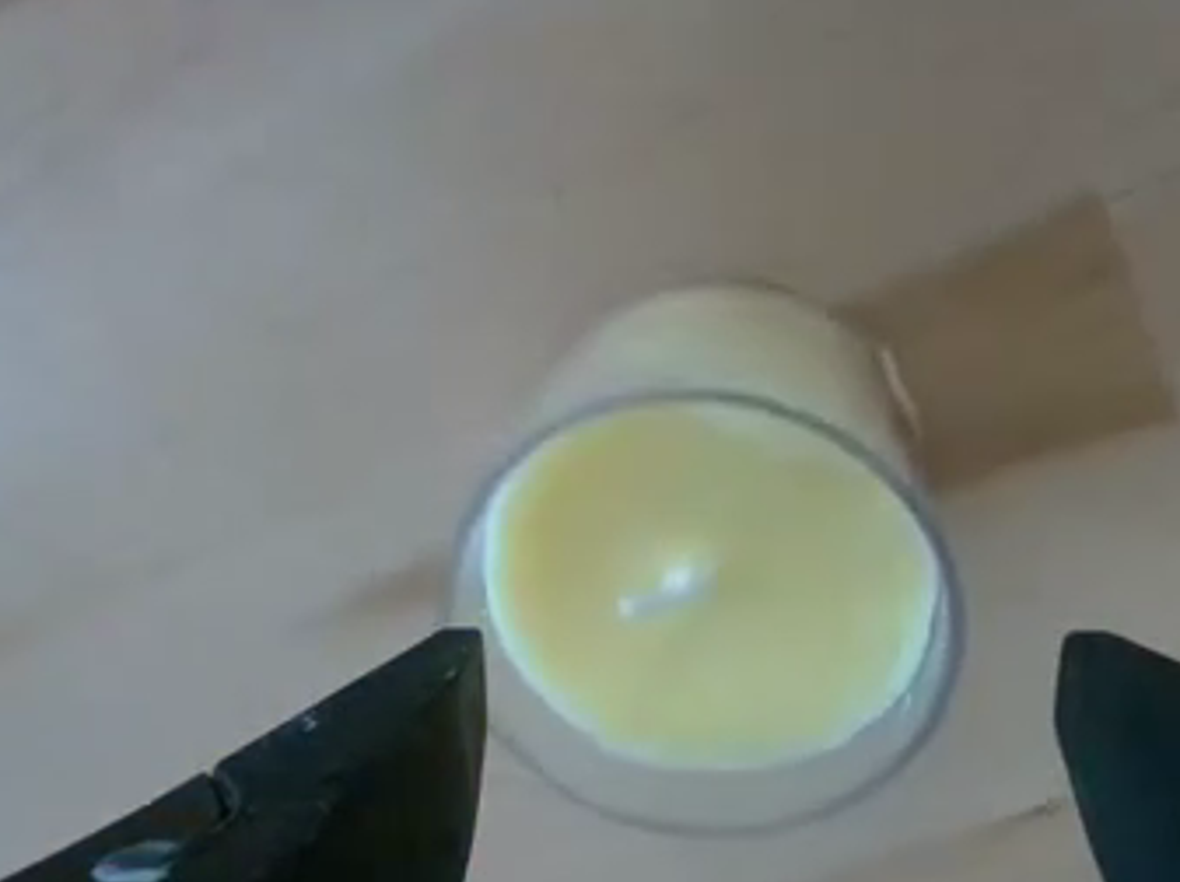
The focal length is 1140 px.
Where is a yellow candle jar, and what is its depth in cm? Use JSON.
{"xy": [705, 589], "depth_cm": 12.0}
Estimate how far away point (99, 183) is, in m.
0.14
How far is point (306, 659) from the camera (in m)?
0.17
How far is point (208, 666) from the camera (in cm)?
17.4
